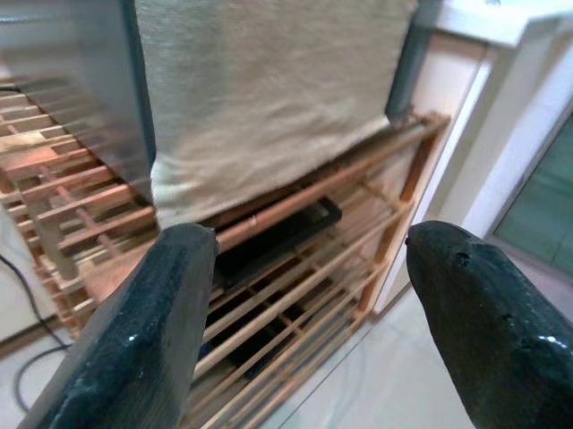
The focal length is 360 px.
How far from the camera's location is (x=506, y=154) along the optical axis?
1.036 m

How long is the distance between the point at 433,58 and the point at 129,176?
0.531 m

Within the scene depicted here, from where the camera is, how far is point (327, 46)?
32.6 centimetres

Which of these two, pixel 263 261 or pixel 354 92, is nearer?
pixel 354 92

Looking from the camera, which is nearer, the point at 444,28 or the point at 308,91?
the point at 308,91

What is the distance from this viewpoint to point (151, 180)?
0.288 m

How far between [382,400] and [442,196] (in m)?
0.516

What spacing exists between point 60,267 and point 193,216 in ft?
0.963

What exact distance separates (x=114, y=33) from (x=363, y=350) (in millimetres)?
940

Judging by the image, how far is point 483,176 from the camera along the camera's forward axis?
1039mm

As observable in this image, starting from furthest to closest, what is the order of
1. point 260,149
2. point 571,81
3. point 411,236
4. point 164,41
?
point 571,81 → point 260,149 → point 164,41 → point 411,236

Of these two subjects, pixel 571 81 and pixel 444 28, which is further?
pixel 571 81

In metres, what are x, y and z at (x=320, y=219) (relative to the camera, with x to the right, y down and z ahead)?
(0.058, 0.017, 0.628)

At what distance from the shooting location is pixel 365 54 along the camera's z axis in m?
0.379

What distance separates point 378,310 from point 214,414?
1.659 feet

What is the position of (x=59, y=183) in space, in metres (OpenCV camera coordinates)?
(-0.233, -0.027, 0.368)

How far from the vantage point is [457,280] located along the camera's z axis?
75 millimetres

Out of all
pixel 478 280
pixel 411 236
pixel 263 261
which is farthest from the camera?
pixel 263 261

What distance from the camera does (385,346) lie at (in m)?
0.985

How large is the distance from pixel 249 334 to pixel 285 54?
350 mm

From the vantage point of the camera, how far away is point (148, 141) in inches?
11.39

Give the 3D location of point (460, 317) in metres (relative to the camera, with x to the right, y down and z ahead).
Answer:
(0.036, 0.022, 0.075)

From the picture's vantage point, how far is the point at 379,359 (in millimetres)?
955
